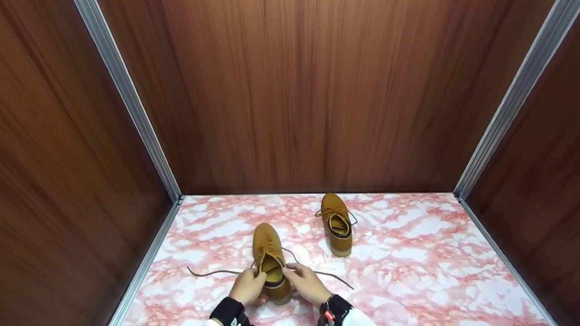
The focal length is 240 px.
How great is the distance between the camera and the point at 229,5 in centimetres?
62.6

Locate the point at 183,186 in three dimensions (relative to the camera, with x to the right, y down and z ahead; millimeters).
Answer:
(-439, 92, 1031)

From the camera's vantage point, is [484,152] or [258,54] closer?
[258,54]

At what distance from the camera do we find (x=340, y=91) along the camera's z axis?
2.482 feet

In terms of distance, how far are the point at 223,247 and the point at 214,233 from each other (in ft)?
0.24

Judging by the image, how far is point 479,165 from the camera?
2.900ft

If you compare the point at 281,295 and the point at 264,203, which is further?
the point at 264,203

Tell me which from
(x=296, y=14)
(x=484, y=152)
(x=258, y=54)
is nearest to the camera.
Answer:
(x=296, y=14)

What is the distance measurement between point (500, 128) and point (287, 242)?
805 mm

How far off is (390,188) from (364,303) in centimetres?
49.1

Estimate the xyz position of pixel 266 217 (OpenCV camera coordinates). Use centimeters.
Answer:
(-7.2, 20.0, 91.0)

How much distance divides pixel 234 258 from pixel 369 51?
0.76m

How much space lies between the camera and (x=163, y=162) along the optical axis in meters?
0.94

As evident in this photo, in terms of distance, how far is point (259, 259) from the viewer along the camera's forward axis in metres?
0.69

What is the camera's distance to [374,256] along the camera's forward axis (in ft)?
2.50

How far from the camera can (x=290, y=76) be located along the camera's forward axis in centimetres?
73.2

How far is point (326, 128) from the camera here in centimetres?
84.3

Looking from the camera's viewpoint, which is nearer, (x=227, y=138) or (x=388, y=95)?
(x=388, y=95)

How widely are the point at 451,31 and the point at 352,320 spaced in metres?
0.77

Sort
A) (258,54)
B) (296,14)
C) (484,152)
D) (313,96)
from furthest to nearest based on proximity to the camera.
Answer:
(484,152)
(313,96)
(258,54)
(296,14)

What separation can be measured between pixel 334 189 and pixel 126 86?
0.82 m

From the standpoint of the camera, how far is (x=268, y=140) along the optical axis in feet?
2.89

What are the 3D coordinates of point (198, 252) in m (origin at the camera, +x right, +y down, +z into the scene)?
(-0.291, 0.293, 0.799)
